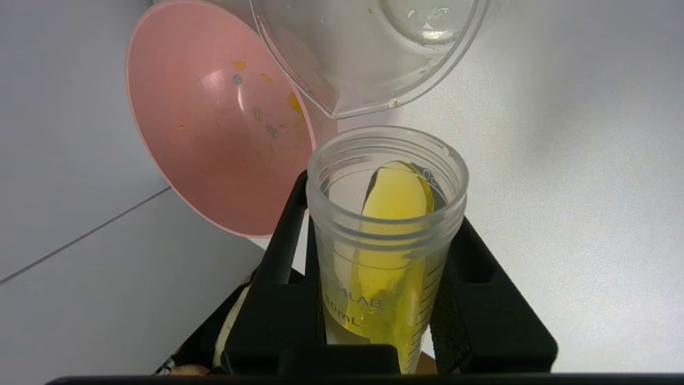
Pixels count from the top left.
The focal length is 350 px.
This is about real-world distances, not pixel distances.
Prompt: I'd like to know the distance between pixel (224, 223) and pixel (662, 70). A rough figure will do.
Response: Looks like 264 millimetres.

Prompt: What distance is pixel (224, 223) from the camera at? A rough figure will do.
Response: Around 250 millimetres.

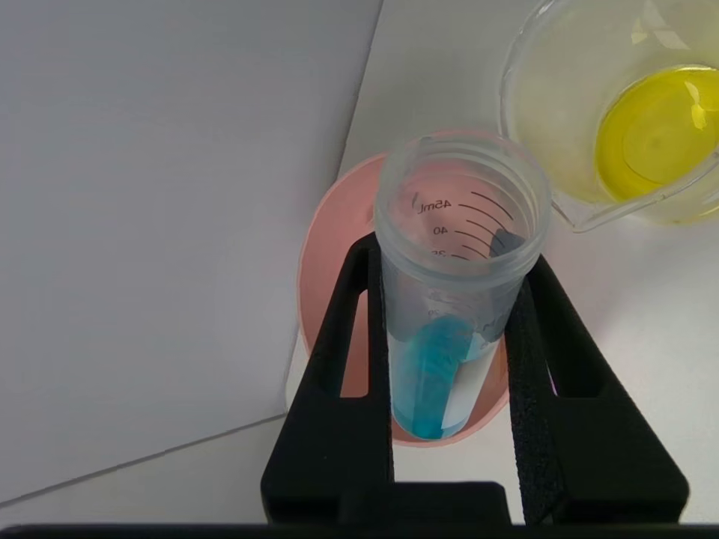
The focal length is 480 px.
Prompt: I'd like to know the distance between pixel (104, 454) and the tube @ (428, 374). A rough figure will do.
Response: Looks like 287 millimetres.

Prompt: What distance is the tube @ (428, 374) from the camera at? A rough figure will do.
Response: Around 123 millimetres.

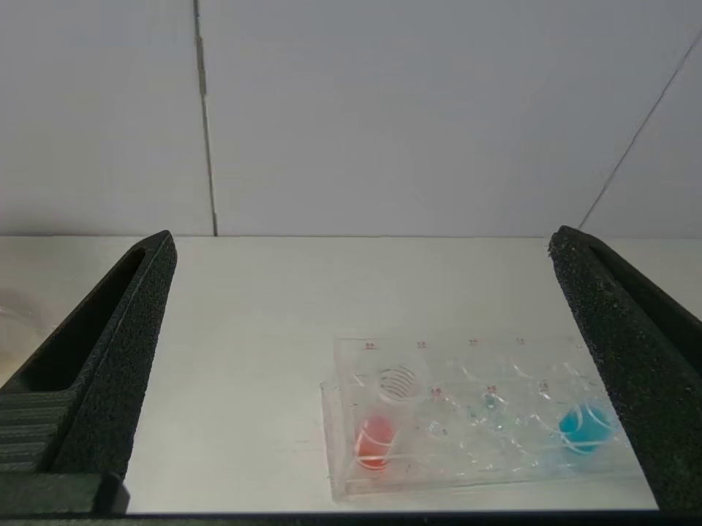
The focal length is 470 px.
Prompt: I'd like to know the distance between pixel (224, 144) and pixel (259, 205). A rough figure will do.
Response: Looks like 75 millimetres.

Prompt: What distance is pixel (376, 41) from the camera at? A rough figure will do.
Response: Around 365 millimetres.

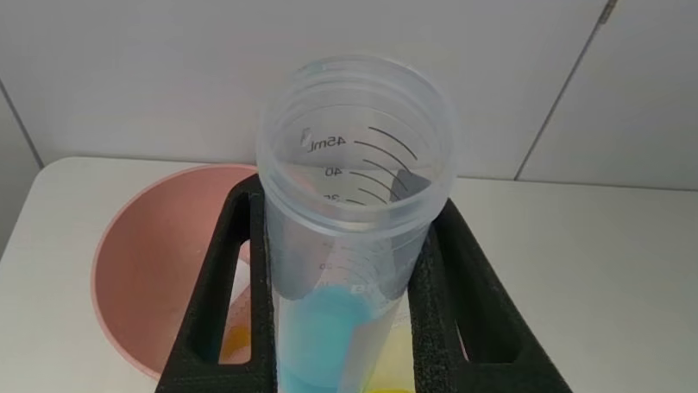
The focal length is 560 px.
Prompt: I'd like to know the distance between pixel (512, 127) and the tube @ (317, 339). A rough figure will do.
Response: Looks like 346 millimetres.

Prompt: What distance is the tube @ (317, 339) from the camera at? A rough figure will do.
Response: Around 125 millimetres.

